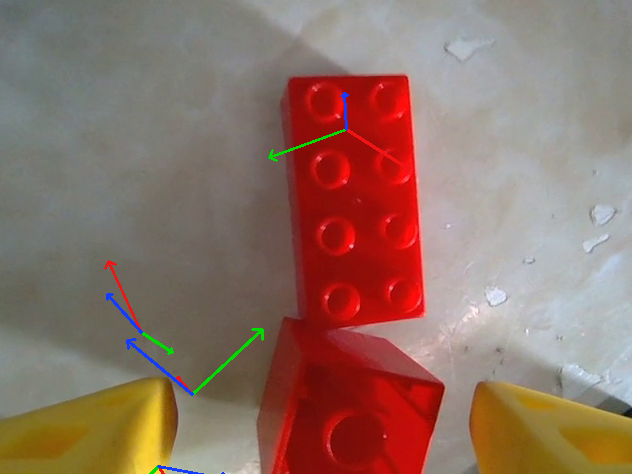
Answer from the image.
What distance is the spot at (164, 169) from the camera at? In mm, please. 121 mm
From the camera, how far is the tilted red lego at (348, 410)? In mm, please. 90 mm
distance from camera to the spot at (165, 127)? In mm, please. 120 mm
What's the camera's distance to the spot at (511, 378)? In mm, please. 141 mm
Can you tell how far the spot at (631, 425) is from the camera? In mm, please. 70 mm
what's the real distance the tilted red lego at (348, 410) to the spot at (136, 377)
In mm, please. 64 mm
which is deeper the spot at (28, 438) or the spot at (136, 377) the spot at (136, 377)
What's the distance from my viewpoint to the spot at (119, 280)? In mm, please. 119 mm
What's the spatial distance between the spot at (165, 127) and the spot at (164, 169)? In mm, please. 12 mm
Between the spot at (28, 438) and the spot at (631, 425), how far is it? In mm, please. 98 mm
